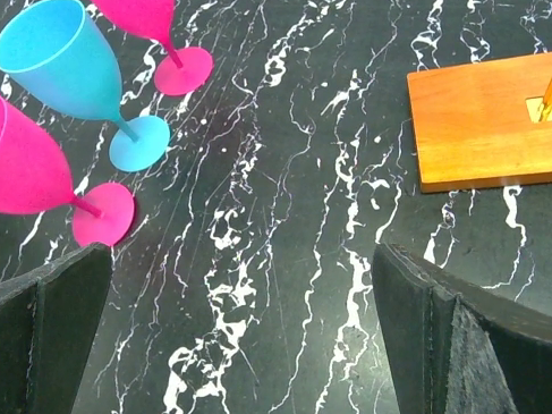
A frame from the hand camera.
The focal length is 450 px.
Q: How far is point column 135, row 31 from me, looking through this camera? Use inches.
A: About 17 inches.
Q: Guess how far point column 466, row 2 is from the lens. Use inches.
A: About 18 inches.
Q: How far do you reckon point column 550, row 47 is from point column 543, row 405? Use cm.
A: About 46 centimeters.
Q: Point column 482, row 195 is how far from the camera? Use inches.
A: About 15 inches.
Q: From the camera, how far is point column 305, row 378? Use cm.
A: About 35 centimeters.
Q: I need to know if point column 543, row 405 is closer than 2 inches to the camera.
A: No.
